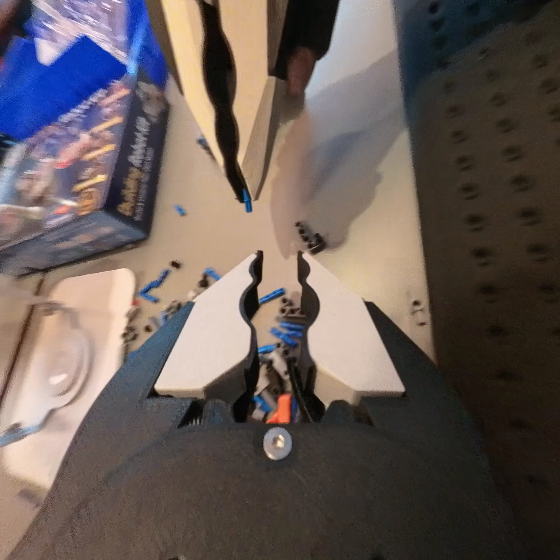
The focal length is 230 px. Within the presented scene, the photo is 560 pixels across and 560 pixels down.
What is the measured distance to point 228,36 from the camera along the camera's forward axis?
0.110 metres

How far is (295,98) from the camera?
0.255m

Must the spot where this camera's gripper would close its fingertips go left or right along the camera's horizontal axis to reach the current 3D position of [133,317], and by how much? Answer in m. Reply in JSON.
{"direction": "left", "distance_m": 0.160}

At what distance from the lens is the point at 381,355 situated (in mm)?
72

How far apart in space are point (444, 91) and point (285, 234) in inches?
6.05

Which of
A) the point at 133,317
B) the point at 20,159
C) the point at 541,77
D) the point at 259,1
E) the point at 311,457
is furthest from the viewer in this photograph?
the point at 20,159

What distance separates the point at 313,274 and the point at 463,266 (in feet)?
0.312

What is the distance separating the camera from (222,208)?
0.253m

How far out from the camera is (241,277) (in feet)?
0.358

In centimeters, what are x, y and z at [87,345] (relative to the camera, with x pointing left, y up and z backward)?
(21.7, -7.4, -26.5)

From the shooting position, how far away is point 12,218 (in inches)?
12.49

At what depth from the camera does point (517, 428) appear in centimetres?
11.1

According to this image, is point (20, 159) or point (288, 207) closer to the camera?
point (288, 207)

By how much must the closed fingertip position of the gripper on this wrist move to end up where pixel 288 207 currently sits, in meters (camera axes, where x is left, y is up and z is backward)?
(-0.008, 0.053, -0.068)

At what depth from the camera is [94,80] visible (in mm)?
326

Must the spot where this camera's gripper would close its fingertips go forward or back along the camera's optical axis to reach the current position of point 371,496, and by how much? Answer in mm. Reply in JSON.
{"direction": "back", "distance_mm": 110}

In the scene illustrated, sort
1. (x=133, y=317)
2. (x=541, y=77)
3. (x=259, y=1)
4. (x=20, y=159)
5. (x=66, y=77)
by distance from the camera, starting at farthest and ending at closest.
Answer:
(x=20, y=159)
(x=66, y=77)
(x=133, y=317)
(x=541, y=77)
(x=259, y=1)

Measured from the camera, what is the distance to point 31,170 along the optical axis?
0.340m

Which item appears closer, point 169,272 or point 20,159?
point 169,272

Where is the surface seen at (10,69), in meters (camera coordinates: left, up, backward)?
(0.484, 0.379, -0.422)

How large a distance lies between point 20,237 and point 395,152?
431 mm

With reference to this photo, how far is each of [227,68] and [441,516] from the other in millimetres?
195

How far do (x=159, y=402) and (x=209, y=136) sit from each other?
0.456 feet

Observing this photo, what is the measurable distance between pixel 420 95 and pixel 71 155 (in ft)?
1.275

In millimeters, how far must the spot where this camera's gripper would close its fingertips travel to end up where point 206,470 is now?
119

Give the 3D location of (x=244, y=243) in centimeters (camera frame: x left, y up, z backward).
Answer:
(3.5, 3.5, -22.9)

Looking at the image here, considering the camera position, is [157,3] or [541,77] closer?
[157,3]
